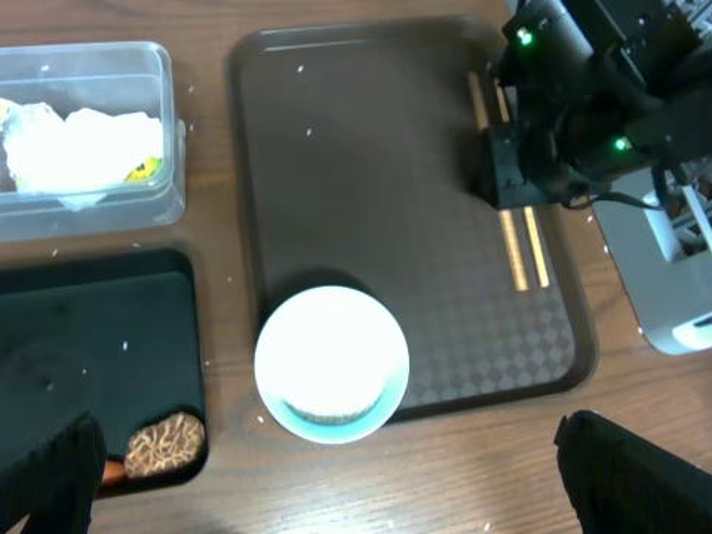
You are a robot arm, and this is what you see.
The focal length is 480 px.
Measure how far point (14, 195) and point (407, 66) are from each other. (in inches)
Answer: I'd say 15.4 inches.
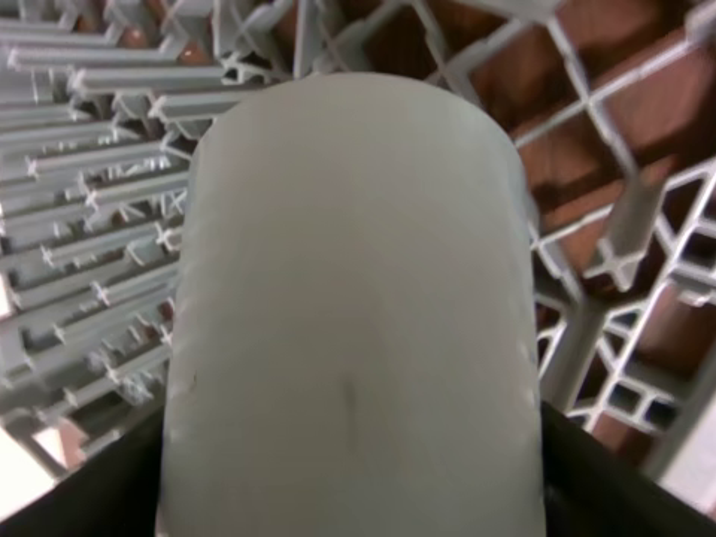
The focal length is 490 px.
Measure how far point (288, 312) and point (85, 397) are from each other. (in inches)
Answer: I'd say 17.8 inches.
